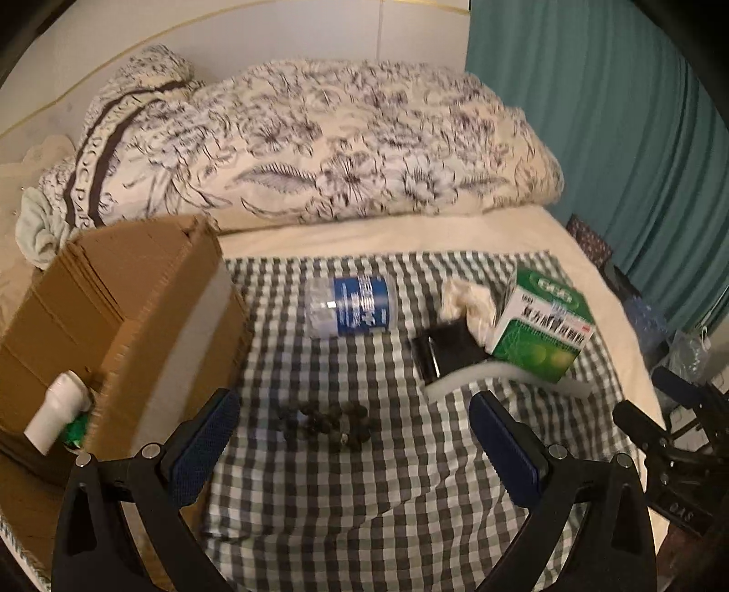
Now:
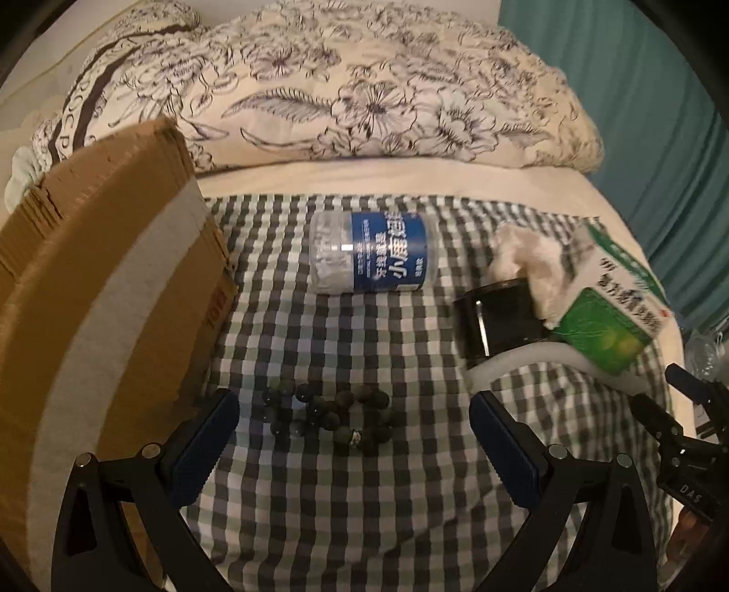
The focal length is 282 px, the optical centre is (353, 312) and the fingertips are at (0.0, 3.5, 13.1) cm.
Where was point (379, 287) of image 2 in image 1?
[356, 331]
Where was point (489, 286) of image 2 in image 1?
[439, 324]
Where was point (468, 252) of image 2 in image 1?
[426, 298]
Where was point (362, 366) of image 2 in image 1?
[347, 389]
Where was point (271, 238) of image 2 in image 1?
[274, 295]
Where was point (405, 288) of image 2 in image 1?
[376, 331]
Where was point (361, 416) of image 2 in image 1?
[347, 424]
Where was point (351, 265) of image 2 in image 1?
[335, 317]
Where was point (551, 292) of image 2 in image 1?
[482, 326]
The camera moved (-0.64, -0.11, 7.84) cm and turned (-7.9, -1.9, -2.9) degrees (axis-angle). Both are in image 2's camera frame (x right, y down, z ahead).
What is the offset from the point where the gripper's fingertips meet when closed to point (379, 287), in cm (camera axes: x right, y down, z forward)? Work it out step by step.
Match in image 1: (356, 331)
Lens distortion: small
Without the rotation = (356, 331) rotated by (7.9, 1.9, 2.9) degrees = (365, 292)
Parallax in x = 365 - 379 = -14 px
Pixels from centre = 365 - 353 = 12 px
Depth = (focal length * move right - pixels from centre * move ahead) / parallax = (282 * (-0.64) - 12 * 7.84) / (-14) = (-180.48 - 94.08) / (-14) = -274.56 / (-14) = 19.6 cm
Right of the camera = (x - centre x) * depth / focal length = (379 - 353) * 19.6 / 282 = 1.8 cm
Down from the camera = (y - centre y) * depth / focal length = (287 - 312) * 19.6 / 282 = -1.7 cm
Offset = (right, down, depth) - fingertips = (1.8, -1.7, 19.6) - (0.0, 3.5, 13.1) = (1.8, -5.2, 6.5) cm
Would closing now pinch that exact spot? no
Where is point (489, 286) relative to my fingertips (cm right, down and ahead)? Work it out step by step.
Match in image 1: (439, 324)
Lens distortion: too large to triangulate
Depth: about 17.3 cm
Right of the camera: about 9.1 cm
Down from the camera: about -1.8 cm
Offset = (right, down, depth) - fingertips = (9.1, -1.8, 17.3) - (0.0, 3.5, 13.1) = (9.1, -5.3, 4.2) cm
Would closing now pinch that exact spot? no
